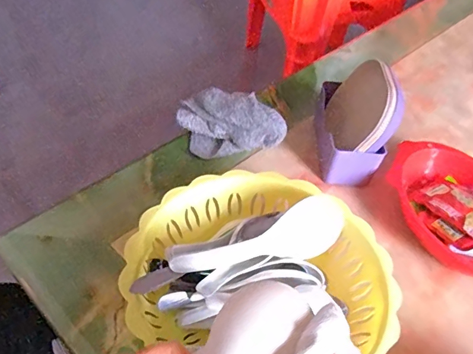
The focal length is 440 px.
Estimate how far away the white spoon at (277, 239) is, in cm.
43.3
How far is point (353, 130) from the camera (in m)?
0.534
